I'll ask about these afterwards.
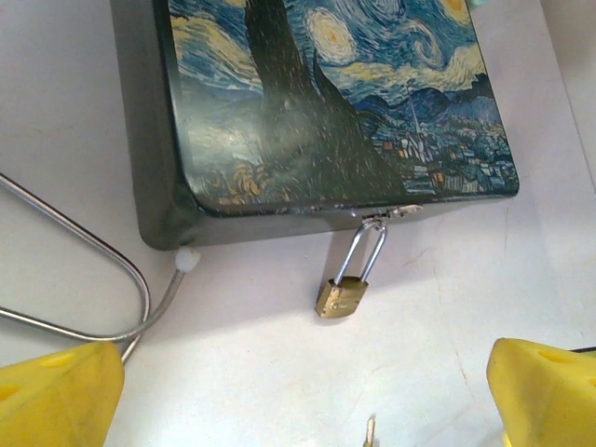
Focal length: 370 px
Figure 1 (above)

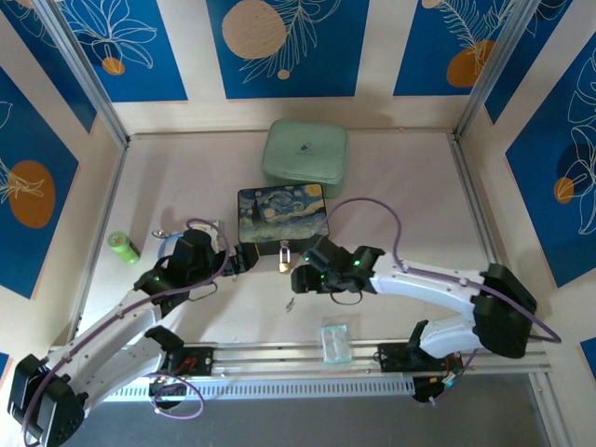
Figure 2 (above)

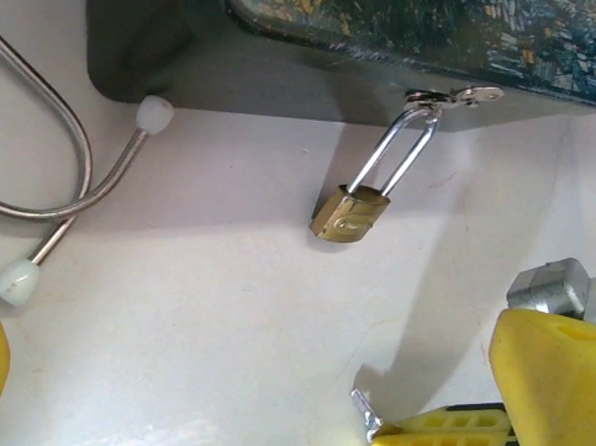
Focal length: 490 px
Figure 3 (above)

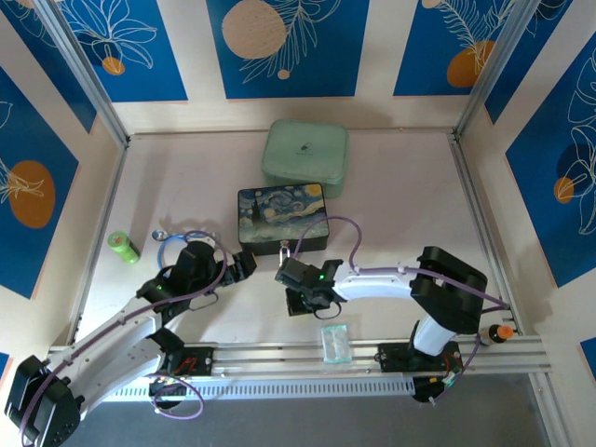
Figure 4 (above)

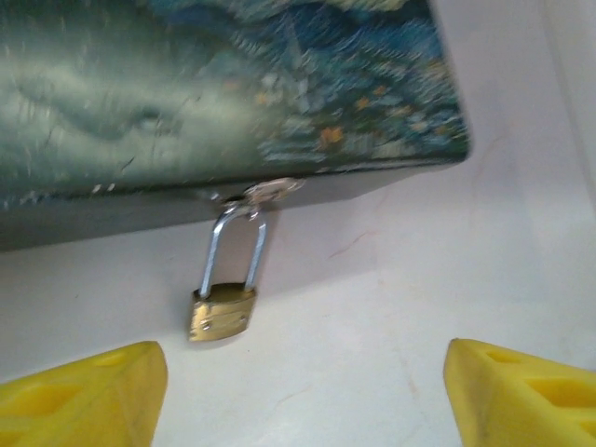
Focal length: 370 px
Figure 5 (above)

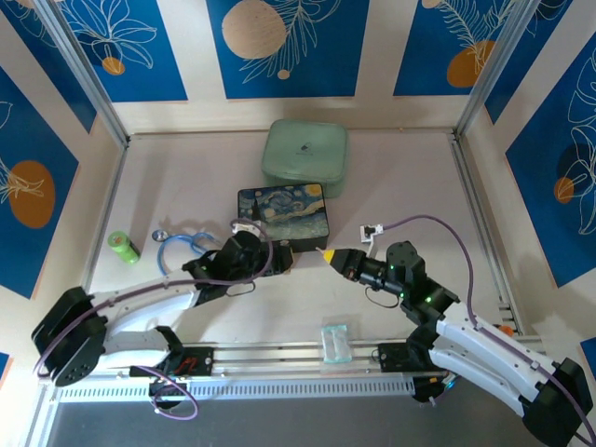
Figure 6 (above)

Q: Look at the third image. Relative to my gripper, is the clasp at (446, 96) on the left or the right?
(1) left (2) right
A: (2)
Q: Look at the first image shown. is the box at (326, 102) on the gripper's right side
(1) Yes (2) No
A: (1)
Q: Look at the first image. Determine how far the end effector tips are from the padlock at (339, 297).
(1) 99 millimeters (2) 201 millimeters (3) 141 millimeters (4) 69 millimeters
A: (3)
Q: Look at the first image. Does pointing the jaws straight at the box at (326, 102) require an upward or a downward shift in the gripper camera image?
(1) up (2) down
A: (1)
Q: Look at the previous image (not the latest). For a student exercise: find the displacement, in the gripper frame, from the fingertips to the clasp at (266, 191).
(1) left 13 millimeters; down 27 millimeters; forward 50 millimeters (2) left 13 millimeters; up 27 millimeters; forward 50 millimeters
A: (2)
